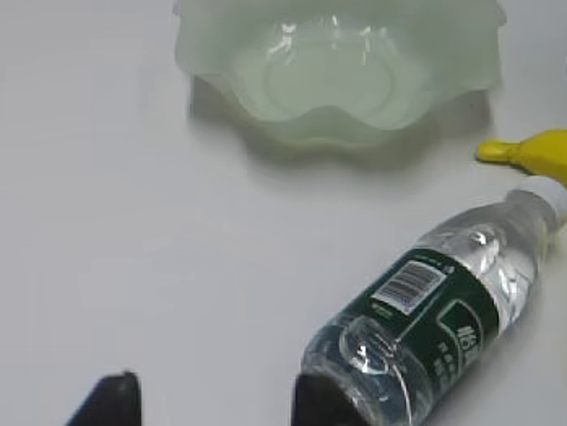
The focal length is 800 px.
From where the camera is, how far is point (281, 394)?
399mm

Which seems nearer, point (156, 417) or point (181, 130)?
point (156, 417)

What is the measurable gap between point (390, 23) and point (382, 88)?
0.062 meters

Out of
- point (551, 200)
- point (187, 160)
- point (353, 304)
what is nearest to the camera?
point (353, 304)

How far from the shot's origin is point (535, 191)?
0.463 meters

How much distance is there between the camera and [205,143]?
523 millimetres

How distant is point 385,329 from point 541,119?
25.0 cm

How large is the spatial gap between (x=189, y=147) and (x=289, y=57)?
115 mm

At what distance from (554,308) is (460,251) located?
7.9 centimetres

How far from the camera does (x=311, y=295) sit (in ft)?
1.448

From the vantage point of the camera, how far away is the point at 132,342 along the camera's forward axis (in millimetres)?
417

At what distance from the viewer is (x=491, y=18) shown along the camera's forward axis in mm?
533

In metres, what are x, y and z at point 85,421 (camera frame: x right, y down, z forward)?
(-0.025, 0.026, 0.098)

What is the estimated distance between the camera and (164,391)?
1.305ft

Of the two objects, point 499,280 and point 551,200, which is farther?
point 551,200

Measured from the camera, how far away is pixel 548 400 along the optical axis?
40.3cm

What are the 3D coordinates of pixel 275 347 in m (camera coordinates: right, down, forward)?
(-0.004, 0.070, 0.418)

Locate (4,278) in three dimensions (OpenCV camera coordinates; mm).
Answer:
(-159, 38, 443)

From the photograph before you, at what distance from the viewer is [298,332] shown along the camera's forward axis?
1.394ft

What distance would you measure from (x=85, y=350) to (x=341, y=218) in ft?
0.556

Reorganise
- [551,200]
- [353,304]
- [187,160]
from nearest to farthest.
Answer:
[353,304] < [551,200] < [187,160]

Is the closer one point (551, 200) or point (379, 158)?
point (551, 200)

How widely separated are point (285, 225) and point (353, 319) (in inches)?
4.81
